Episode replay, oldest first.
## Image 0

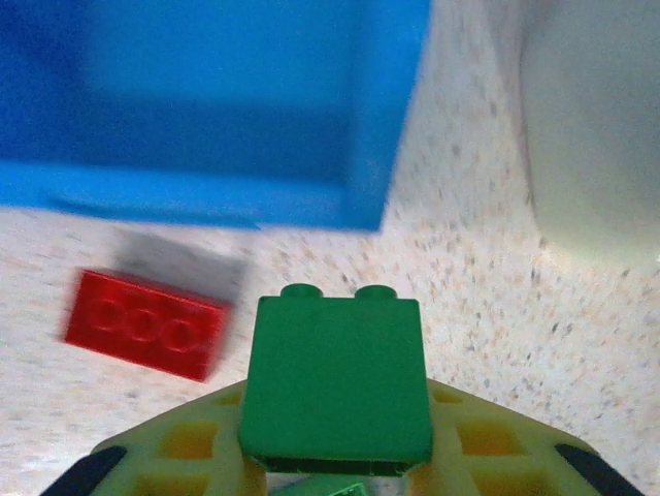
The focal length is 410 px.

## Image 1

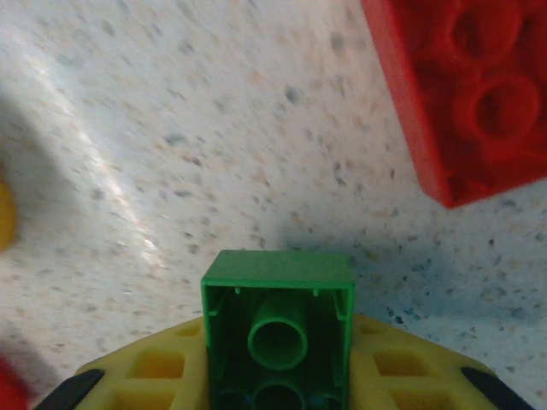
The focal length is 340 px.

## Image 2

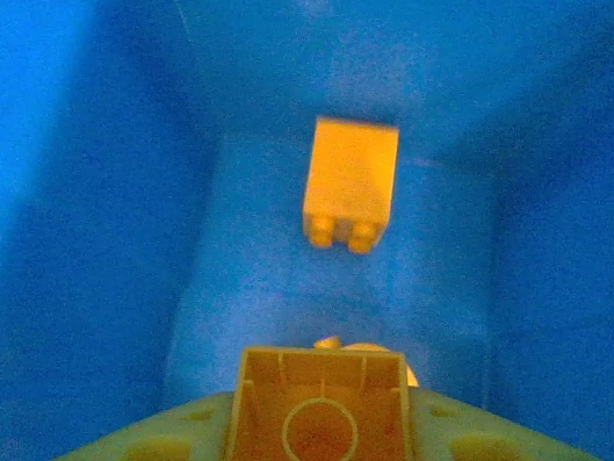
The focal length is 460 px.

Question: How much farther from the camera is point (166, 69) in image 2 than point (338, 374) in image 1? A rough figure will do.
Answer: 66mm

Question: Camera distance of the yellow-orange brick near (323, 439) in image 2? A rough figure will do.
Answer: roughly 88mm

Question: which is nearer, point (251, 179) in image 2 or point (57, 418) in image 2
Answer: point (57, 418) in image 2

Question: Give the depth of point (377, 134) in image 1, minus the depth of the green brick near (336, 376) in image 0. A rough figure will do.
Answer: 20mm

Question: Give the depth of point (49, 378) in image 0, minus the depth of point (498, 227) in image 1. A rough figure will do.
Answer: 95mm

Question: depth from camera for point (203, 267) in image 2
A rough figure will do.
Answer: roughly 191mm

